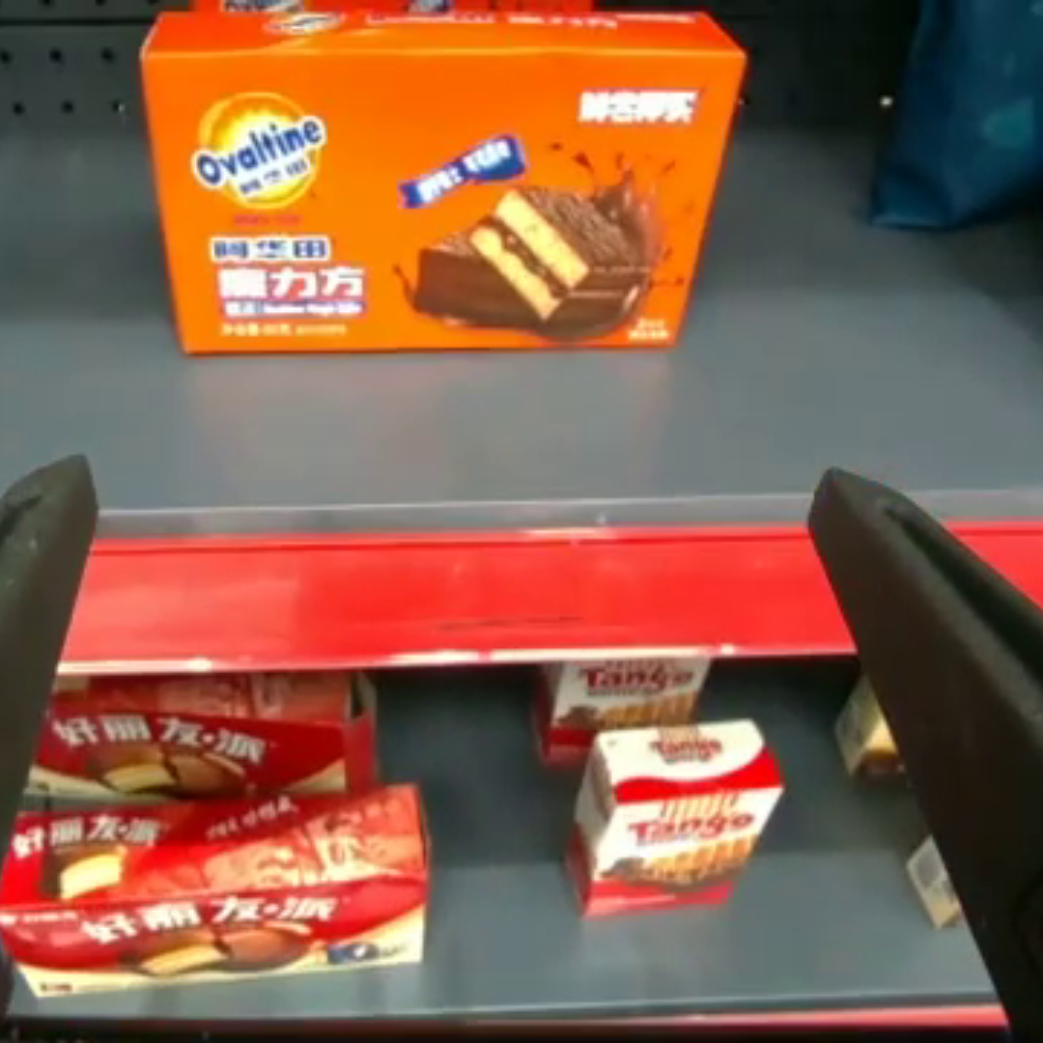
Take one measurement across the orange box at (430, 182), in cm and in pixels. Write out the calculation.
True span: about 17.5 cm
Edges: (157, 182), (717, 182)
Span in the image = 717 - 157 = 560 px
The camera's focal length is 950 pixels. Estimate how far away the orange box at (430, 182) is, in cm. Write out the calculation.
Depth = focal length * true span / span in the image = 950 * 17.5 / 560 = 29.7 cm
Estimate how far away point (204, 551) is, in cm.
27.3
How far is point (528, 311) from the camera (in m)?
0.326
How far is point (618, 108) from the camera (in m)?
0.282
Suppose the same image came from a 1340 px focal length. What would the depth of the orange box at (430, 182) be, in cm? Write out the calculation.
Depth = focal length * true span / span in the image = 1340 * 17.5 / 560 = 41.9 cm
